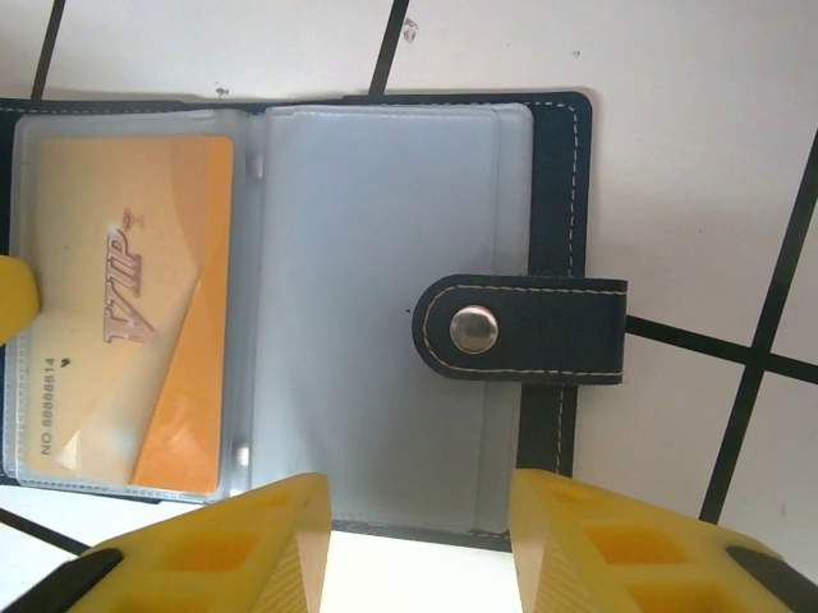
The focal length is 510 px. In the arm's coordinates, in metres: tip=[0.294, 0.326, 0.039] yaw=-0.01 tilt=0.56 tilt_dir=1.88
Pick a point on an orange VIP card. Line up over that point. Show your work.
Orange VIP card: pixel (125, 233)
Going straight down, the gripper lands at: (436, 471)
Error right in the image ≈ -0.077 m
Error up in the image ≈ 0.058 m
Image right, in the arm's axes = (cos(yaw), sin(yaw)) = (cos(-0.01), sin(-0.01)) = (1.000, -0.010)
Image up, in the arm's axes = (-sin(yaw), cos(yaw)) = (0.010, 1.000)
Move = error right × image right + error up × image up = -0.077 × (1.000, -0.010) + 0.058 × (0.010, 1.000) = (-0.076, 0.059) m
Goal = tip + move = (0.294, 0.326) + (-0.076, 0.059) = (0.218, 0.385) m
Length of the move = √((-0.076)² + 0.059²) = 0.096 m
Lined up before moving (within 0.02 m)? 0.096 ≥ 0.02, so no
